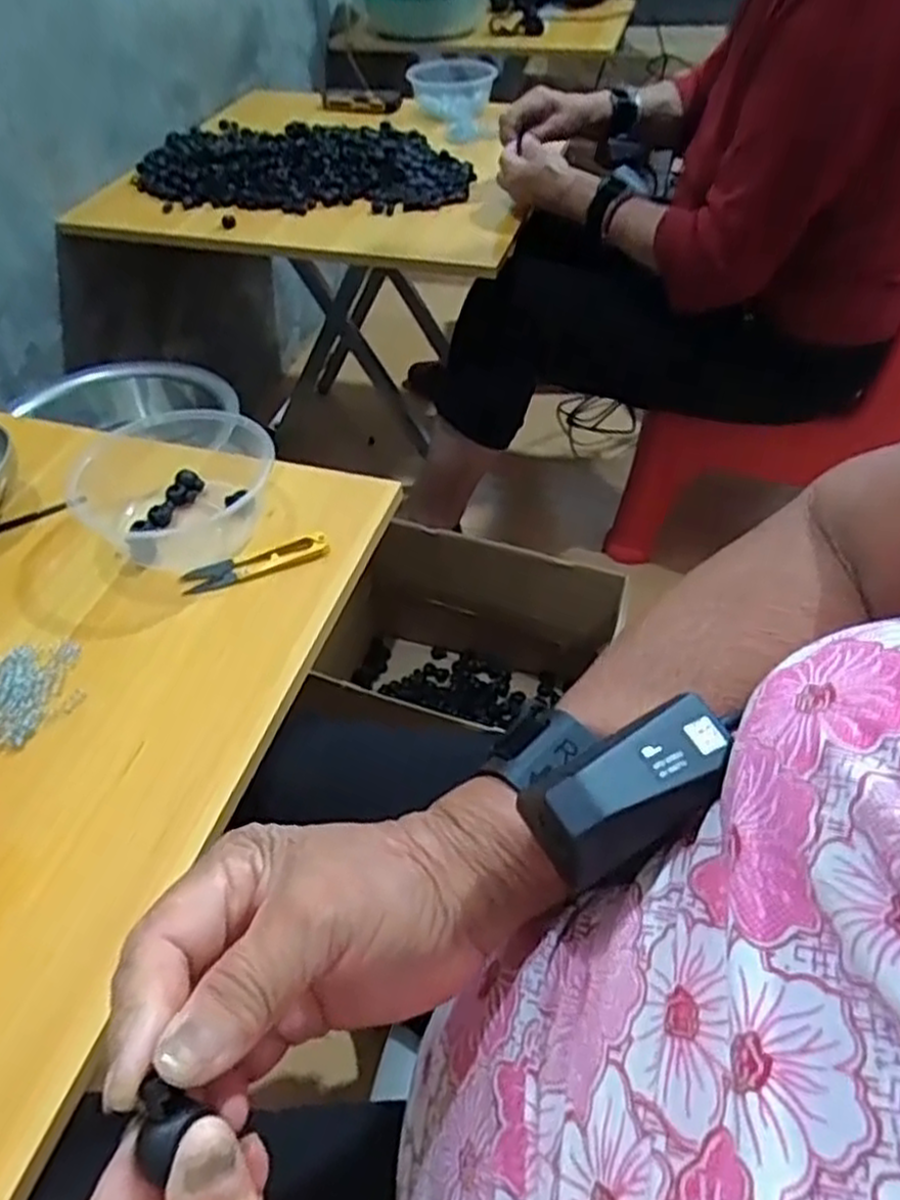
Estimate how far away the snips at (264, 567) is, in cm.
57.3
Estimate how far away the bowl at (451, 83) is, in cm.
121.1
